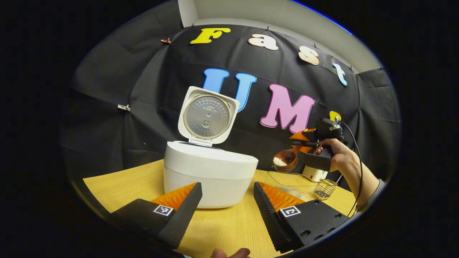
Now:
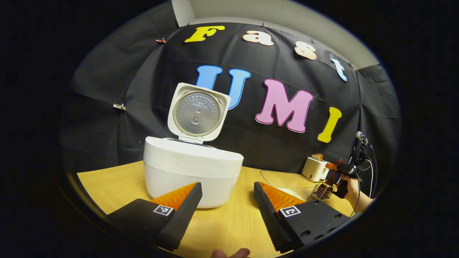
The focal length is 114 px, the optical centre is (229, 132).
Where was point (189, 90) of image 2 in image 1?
[200, 94]
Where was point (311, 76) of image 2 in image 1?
[313, 81]
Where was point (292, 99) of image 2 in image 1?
[295, 104]
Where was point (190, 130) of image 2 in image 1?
[200, 134]
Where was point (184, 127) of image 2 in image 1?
[194, 130]
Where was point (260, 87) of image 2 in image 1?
[265, 92]
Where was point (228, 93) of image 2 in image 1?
[235, 97]
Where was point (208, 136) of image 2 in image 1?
[217, 139]
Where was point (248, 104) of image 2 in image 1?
[253, 108]
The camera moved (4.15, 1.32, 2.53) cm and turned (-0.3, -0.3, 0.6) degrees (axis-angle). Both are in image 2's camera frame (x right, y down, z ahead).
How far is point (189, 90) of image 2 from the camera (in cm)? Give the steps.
Same point in image 1: (200, 94)
Lens distortion: too large to triangulate
Depth ≈ 44.0 cm
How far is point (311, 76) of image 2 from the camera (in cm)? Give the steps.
Same point in image 1: (313, 81)
Lens distortion: too large to triangulate
Depth ≈ 56.1 cm
